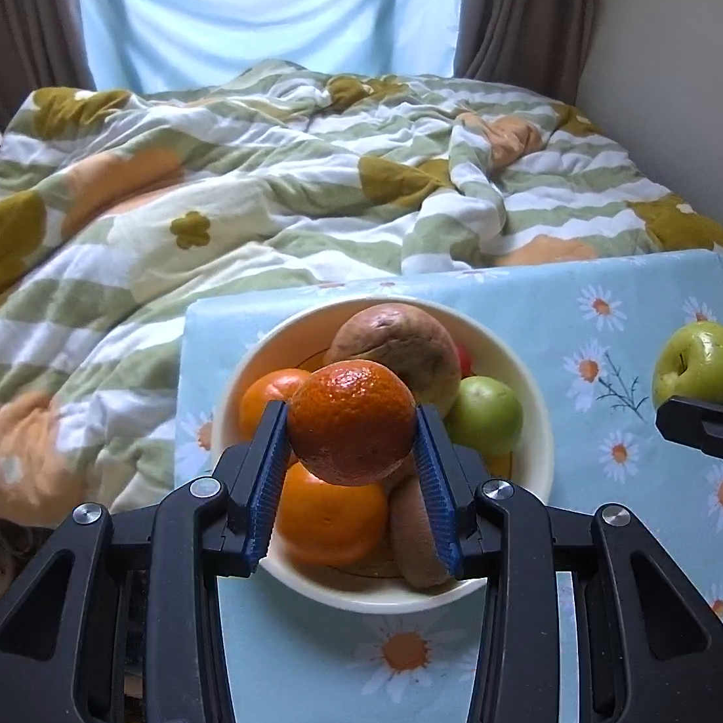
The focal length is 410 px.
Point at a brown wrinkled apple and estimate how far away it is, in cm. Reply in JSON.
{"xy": [394, 348], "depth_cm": 19.1}
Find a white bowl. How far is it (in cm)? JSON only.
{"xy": [537, 426], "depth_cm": 22.3}
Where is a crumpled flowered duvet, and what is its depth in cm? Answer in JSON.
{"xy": [224, 203], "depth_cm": 62.6}
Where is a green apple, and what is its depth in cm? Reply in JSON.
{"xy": [487, 413], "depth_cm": 20.9}
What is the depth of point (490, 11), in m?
1.04
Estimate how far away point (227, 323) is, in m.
0.31
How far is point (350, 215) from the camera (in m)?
0.68
